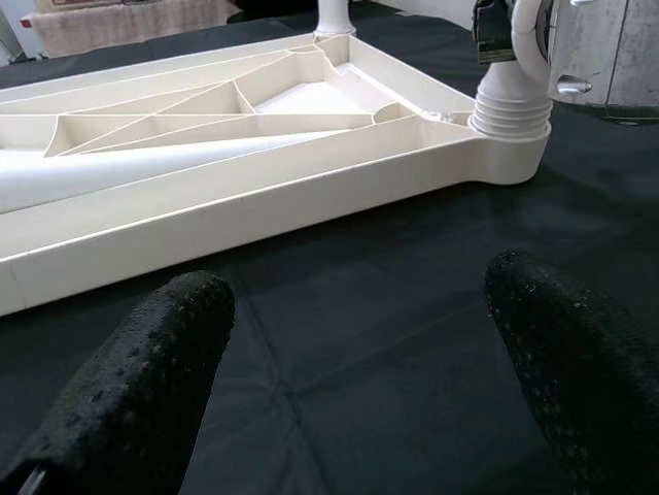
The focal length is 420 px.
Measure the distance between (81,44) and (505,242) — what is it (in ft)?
3.695

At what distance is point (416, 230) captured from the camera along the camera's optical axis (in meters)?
0.254

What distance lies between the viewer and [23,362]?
0.657ft

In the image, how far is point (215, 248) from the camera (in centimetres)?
24.4

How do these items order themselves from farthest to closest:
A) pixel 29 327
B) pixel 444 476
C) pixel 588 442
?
1. pixel 29 327
2. pixel 444 476
3. pixel 588 442

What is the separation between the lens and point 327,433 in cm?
16.3

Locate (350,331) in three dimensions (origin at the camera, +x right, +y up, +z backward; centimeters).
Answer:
(0.9, -4.1, -20.0)

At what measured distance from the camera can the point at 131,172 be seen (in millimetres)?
266

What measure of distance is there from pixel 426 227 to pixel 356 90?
0.685ft

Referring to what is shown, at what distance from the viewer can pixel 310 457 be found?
0.512 ft

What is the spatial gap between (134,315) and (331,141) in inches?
8.98

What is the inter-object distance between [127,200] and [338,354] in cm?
15.2

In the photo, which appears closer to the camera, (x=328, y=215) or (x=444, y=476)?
(x=444, y=476)

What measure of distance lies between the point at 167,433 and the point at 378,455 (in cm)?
11.0

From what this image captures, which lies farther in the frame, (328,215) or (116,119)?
(116,119)

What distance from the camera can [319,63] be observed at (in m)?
0.455

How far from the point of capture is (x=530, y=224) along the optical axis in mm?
251

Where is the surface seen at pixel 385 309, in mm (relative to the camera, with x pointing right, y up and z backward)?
(27, -32, -208)

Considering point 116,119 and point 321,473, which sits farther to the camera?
point 116,119

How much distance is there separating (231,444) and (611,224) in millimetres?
236

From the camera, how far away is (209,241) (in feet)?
0.789

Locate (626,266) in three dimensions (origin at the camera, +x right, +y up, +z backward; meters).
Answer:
(0.153, -0.011, -0.215)

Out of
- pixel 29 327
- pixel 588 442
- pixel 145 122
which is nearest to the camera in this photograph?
pixel 588 442
